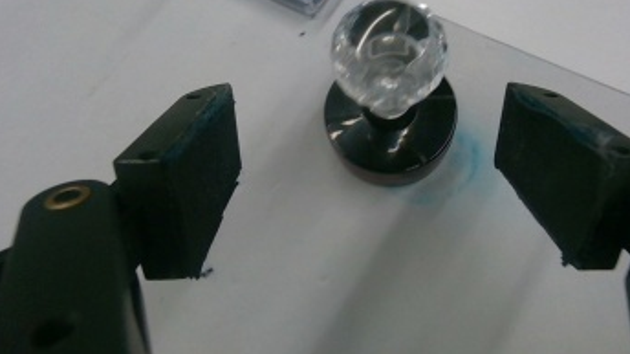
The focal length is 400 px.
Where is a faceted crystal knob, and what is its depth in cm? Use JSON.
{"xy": [389, 46], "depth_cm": 12.1}
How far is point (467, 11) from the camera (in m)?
0.20
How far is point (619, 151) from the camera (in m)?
0.07
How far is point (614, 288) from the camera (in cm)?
14.7
